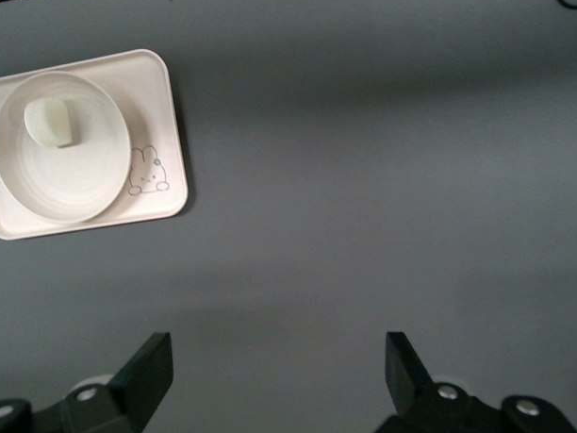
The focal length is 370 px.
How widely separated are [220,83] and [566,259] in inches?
19.56

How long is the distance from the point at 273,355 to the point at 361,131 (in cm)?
32.5

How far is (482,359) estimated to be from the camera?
18.70 inches

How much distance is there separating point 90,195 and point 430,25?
1.641 feet

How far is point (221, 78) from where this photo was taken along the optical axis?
1.569 ft

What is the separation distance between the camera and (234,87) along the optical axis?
0.477 m

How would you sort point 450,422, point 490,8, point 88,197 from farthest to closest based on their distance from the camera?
point 88,197, point 490,8, point 450,422

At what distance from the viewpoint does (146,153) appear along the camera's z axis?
0.500 m

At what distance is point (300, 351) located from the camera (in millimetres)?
503

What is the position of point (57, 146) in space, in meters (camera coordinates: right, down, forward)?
(-0.321, -0.097, 0.510)

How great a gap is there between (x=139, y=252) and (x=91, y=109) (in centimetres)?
20.5

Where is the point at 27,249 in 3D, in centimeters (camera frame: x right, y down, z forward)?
(-38.2, 4.8, 53.7)

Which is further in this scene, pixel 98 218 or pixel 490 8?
pixel 98 218

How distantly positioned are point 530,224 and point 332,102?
0.961ft

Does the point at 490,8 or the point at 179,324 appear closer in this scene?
the point at 490,8

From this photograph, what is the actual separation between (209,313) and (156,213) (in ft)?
0.515

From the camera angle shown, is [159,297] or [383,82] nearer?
[383,82]

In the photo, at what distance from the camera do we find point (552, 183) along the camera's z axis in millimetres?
441

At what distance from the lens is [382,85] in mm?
454

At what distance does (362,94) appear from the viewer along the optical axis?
458 millimetres

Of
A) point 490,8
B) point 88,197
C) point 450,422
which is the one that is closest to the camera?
point 450,422

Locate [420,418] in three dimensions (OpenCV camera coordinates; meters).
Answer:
(0.034, 0.052, 0.093)

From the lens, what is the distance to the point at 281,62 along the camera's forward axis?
46.7cm
